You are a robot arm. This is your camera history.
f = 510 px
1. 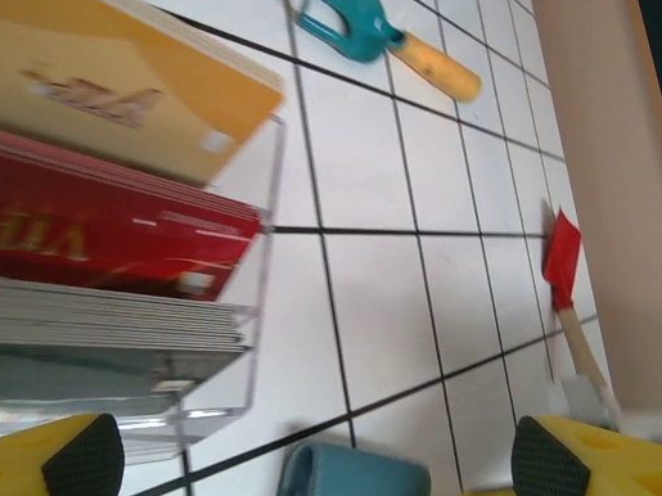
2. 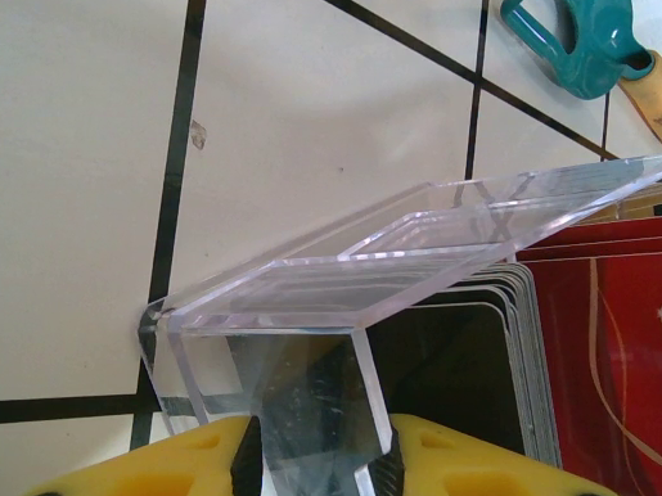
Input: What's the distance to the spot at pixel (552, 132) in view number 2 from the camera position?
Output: 20.4 cm
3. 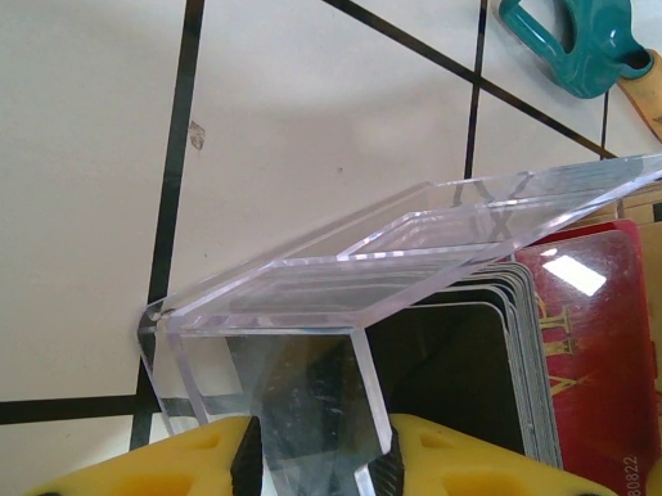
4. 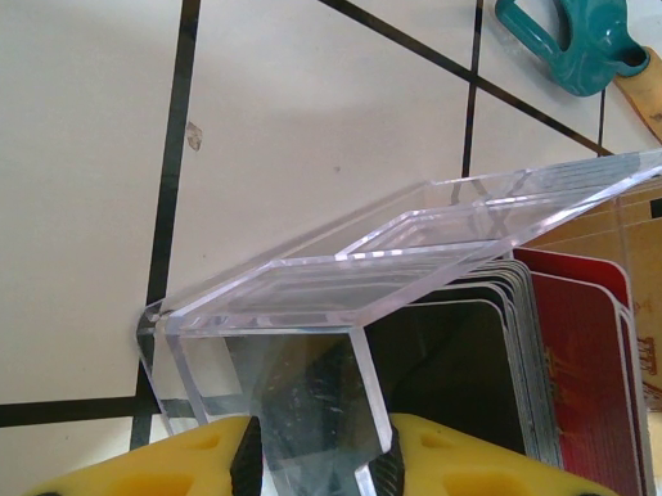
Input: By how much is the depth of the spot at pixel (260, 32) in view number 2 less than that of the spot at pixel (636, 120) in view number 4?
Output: 14.8 cm
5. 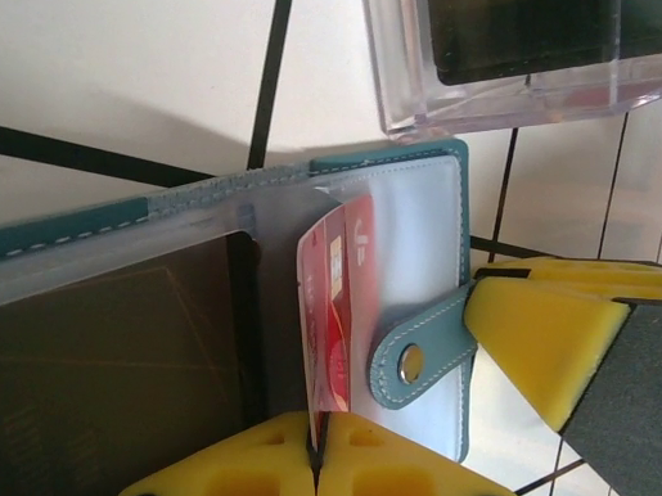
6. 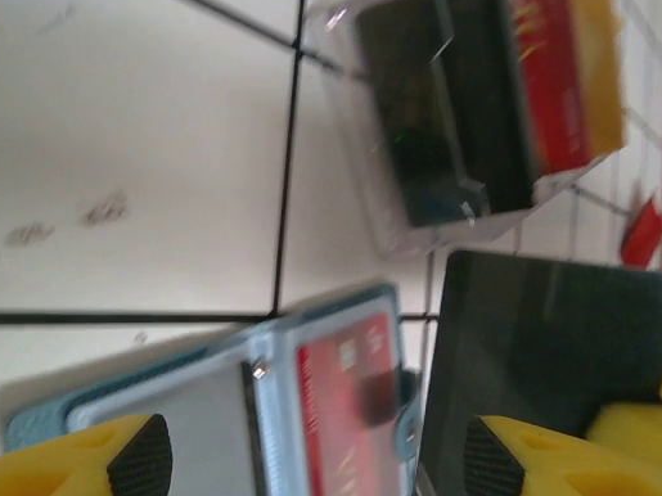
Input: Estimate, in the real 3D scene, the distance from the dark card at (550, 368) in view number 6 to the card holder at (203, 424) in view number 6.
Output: 10.0 cm
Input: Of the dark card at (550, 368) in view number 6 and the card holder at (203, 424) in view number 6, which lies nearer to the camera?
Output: the dark card
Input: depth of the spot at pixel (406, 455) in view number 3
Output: 7.4 cm
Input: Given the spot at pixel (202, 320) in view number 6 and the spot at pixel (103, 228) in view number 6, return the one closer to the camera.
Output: the spot at pixel (103, 228) in view number 6
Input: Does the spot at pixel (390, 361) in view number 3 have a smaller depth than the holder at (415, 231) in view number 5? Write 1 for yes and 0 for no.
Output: 1
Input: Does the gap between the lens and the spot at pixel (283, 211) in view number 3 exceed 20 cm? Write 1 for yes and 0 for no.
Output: 0
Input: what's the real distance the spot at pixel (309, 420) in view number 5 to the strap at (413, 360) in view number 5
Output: 4.8 cm
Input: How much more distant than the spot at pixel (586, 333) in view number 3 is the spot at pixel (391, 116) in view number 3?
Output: 3.8 cm
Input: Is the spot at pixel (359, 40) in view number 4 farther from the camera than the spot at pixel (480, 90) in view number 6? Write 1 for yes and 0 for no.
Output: 0
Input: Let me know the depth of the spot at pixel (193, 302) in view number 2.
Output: 10.5 cm
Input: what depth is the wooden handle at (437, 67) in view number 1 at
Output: 39.1 cm
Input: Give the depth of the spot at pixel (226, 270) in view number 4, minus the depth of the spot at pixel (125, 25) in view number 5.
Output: 3.2 cm
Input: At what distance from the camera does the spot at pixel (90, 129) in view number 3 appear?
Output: 9.2 cm
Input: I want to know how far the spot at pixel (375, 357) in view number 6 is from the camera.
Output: 21.0 cm
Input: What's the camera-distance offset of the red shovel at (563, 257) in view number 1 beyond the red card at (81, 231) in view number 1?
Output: 41.9 cm
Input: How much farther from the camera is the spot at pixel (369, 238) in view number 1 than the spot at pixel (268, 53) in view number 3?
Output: 19.5 cm
